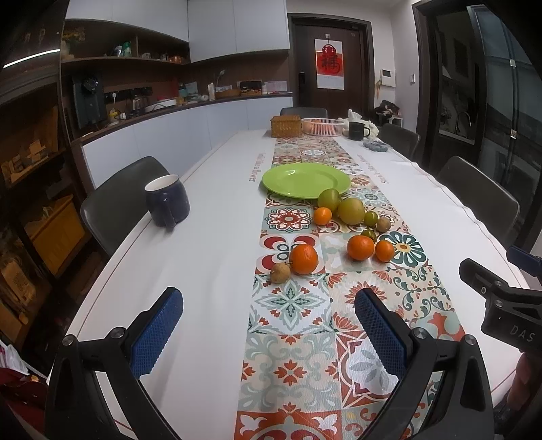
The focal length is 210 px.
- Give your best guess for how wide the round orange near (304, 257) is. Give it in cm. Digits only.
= 3.8
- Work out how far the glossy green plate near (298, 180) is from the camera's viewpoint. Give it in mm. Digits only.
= 535
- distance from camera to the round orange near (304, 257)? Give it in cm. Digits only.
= 27.0
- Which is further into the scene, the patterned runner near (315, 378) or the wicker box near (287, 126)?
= wicker box
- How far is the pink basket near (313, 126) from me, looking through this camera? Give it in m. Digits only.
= 1.009
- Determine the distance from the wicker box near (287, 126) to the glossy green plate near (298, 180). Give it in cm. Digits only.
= 60.9
